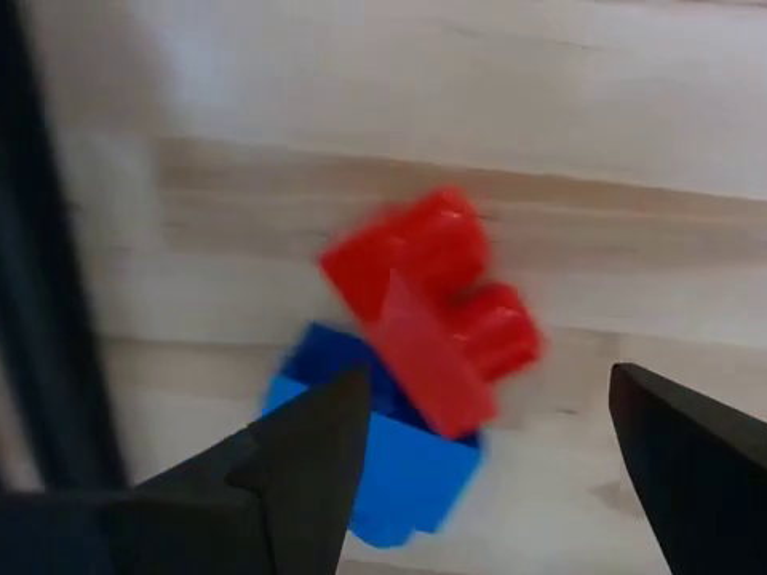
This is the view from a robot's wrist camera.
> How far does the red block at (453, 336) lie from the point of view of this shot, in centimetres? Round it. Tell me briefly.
The red block at (453, 336) has a depth from the camera of 13 centimetres.
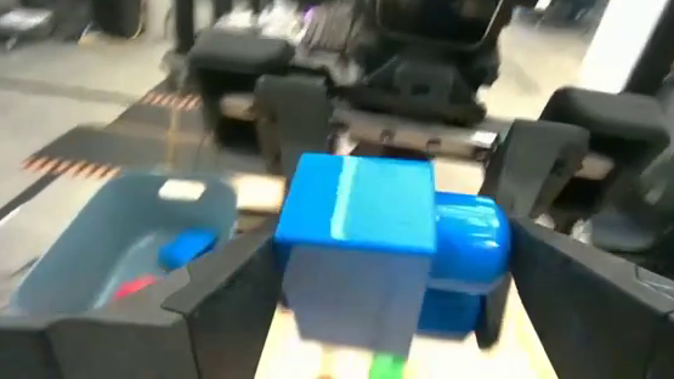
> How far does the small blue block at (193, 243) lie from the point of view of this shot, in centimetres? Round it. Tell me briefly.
The small blue block at (193, 243) has a depth from the camera of 59 centimetres.
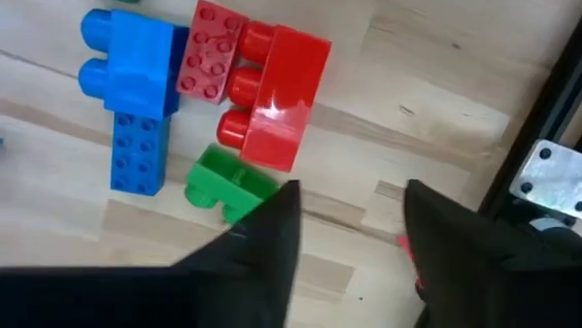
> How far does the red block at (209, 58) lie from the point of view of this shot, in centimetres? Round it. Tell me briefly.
The red block at (209, 58) has a depth from the camera of 23 centimetres.
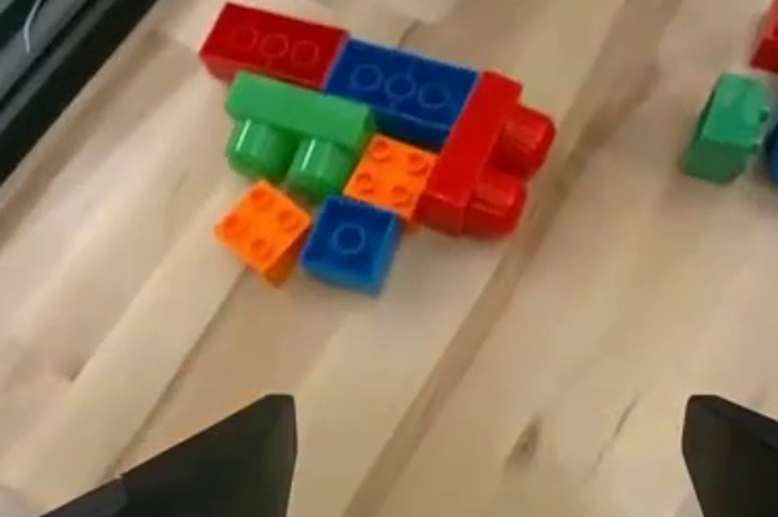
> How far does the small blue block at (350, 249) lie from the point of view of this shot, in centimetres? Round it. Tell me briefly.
The small blue block at (350, 249) has a depth from the camera of 28 centimetres.
